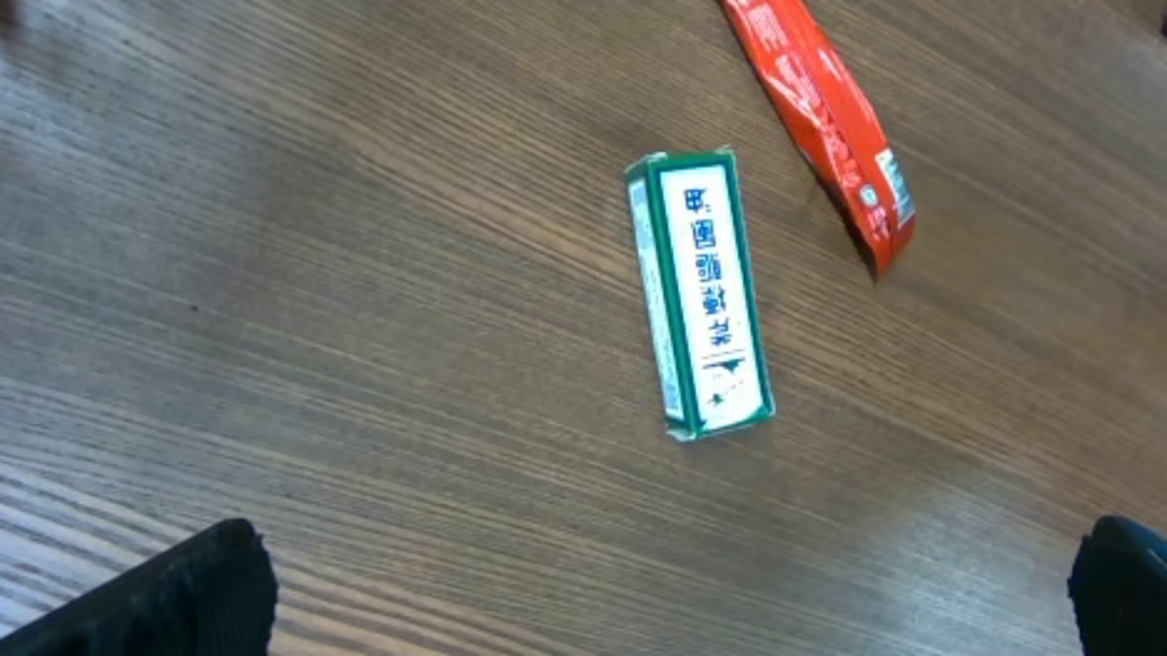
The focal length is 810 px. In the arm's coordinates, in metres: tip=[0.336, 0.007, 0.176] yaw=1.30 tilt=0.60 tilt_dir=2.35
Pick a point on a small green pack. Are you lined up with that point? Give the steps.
Small green pack: pixel (684, 190)
Spot straight below the gripper: (492, 404)
Error right in the picture ≈ 0.058 m
Error up in the picture ≈ 0.072 m
Picture right, in the arm's axes = (cos(yaw), sin(yaw)) = (cos(1.30), sin(1.30)) = (0.267, 0.964)
Picture up, in the arm's axes = (-sin(yaw), cos(yaw)) = (-0.964, 0.267)
Move = error right × picture right + error up × picture up = 0.058 × (0.267, 0.964) + 0.072 × (-0.964, 0.267) = (-0.054, 0.075) m
Goal = tip + move = (0.336, 0.007) + (-0.054, 0.075) = (0.282, 0.082) m
Length of the move = √((-0.054)² + 0.075²) = 0.092 m
Lined up (within 0.02 m)? 0.092 ≥ 0.02, so no
